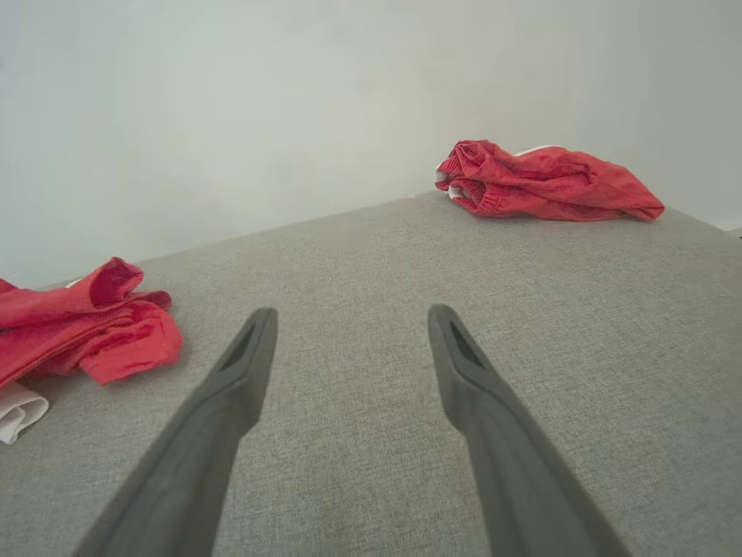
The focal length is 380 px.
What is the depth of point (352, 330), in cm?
24.7
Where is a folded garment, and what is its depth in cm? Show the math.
Location: (544, 181)
Endpoints: (435, 174), (651, 192)
Size in pixels = √((651 − 435)² + (192 − 174)²) = 217 px
Physical size ≈ 19.7 cm
Depth = focal length × physical size / size in pixels = 380 × 19.7 / 217 = 34.5 cm
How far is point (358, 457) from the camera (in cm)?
17.8
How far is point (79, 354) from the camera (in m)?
0.24
